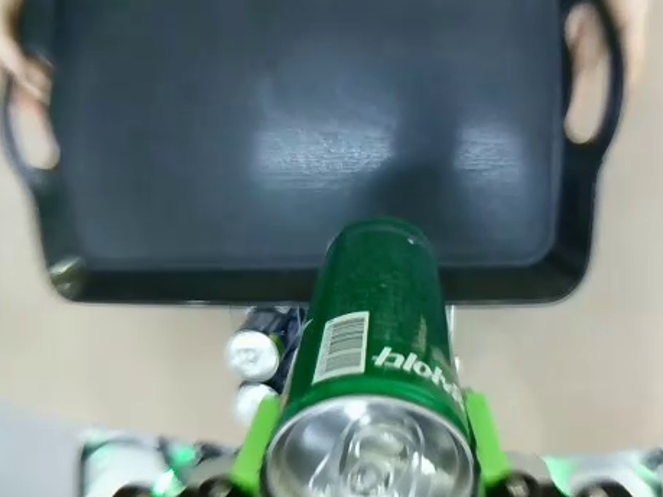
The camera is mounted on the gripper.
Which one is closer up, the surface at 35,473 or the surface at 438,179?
the surface at 438,179
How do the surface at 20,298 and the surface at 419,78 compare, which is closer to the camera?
the surface at 419,78
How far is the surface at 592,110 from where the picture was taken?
0.28 m
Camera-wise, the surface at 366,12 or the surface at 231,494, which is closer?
the surface at 231,494
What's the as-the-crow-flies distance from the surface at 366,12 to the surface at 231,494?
0.29 m
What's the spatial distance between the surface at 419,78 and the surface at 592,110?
0.11 m
